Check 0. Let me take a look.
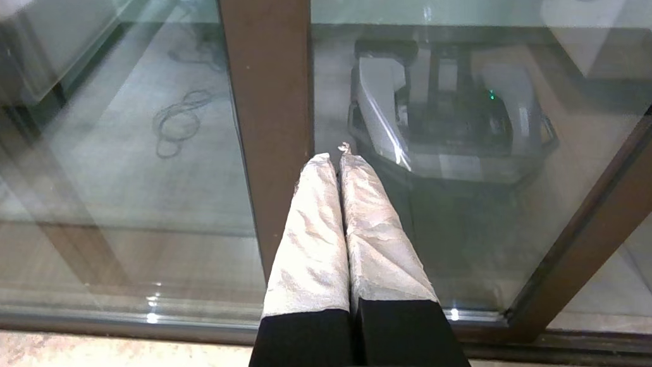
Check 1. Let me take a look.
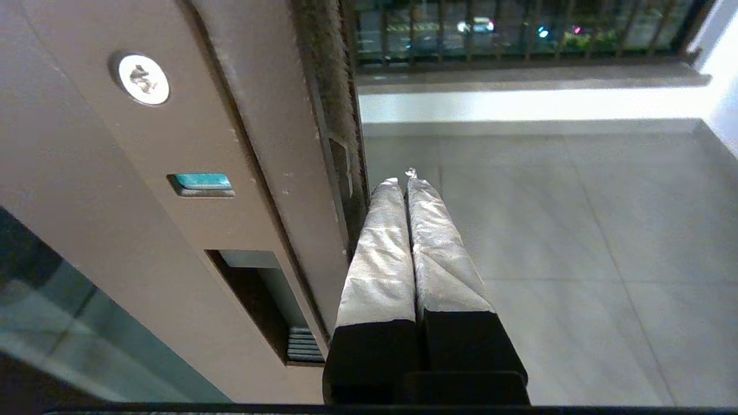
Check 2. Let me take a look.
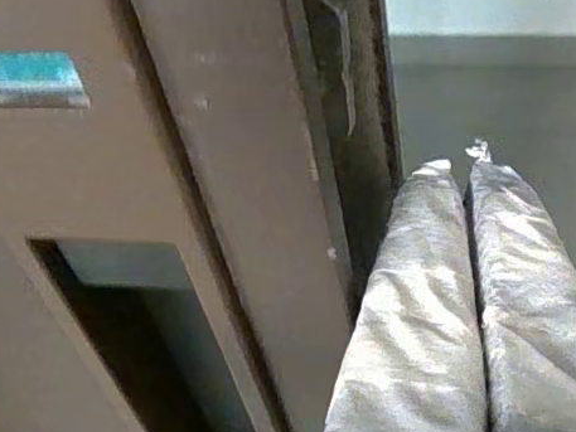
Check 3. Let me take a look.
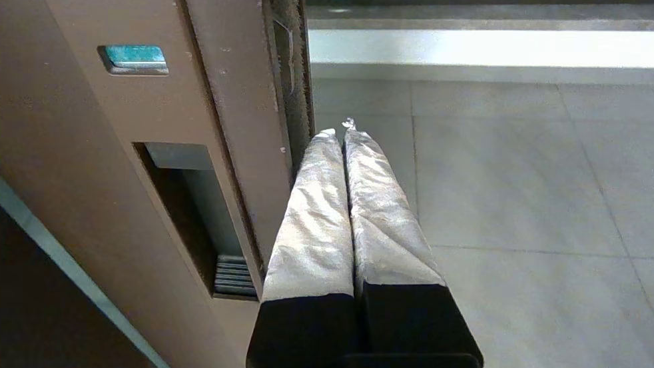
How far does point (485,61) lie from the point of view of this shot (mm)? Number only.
1814
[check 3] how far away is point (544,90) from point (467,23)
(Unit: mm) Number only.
451
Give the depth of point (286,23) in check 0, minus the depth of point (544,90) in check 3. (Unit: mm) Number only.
-1562
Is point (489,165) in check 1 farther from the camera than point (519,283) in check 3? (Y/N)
Y
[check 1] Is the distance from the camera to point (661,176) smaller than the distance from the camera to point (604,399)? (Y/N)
N
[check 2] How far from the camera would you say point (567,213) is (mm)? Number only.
1588
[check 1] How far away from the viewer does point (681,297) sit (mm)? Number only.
1279
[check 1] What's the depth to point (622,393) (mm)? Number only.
1098
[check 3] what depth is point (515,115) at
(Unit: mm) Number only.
1808
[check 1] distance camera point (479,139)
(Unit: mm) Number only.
1911
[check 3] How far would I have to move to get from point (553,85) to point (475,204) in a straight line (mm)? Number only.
770
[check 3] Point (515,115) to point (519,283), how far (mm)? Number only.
768
